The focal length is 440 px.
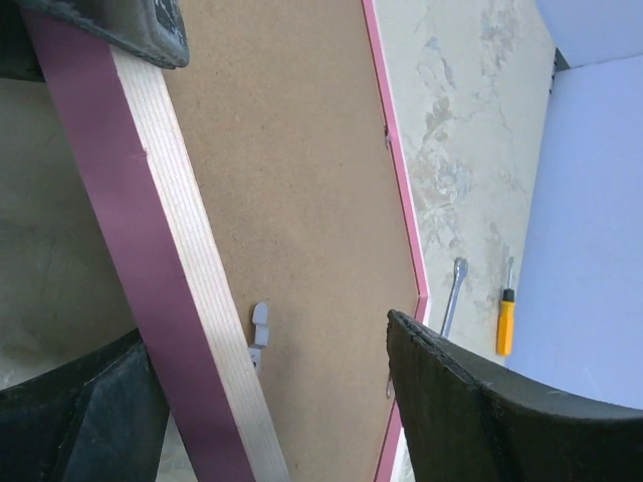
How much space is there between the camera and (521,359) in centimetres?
67.3

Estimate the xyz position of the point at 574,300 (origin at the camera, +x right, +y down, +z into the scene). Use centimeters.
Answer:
(36.9, 8.8, 66.1)

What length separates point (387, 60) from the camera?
0.410 metres

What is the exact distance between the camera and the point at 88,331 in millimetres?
222

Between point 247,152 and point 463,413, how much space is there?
0.392 ft

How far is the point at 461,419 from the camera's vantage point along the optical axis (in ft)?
0.280

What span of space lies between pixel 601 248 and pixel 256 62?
659 mm

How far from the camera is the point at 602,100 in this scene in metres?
0.751

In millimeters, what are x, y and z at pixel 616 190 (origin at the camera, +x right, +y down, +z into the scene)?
(442, -76, 684)

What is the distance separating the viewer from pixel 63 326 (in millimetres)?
213

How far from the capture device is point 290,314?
7.58 inches

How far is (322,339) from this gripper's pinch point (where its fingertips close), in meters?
0.079

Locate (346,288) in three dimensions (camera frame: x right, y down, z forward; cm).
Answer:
(1.4, 2.8, 25.8)

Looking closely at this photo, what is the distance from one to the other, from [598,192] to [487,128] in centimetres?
26.2

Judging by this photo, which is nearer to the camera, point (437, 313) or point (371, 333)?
point (371, 333)

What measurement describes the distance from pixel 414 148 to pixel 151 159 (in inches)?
15.10

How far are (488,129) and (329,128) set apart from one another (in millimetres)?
390

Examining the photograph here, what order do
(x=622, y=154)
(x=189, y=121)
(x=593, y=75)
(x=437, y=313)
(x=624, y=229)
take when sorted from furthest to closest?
(x=593, y=75) → (x=622, y=154) → (x=624, y=229) → (x=437, y=313) → (x=189, y=121)

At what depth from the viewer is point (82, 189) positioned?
0.717 ft

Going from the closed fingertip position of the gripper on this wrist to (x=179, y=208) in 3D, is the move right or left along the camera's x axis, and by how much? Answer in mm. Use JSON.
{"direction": "left", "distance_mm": 21}

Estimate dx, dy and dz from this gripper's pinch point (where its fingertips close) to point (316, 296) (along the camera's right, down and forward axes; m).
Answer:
(0.010, 0.000, 0.071)

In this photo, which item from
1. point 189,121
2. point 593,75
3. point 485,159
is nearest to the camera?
point 189,121

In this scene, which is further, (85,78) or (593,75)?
(593,75)

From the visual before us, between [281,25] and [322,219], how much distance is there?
9.6 centimetres

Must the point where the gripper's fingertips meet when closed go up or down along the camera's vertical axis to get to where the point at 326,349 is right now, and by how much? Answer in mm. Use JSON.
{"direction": "down", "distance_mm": 28}

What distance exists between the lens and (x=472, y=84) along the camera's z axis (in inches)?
21.15

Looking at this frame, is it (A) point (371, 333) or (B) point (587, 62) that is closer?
(A) point (371, 333)
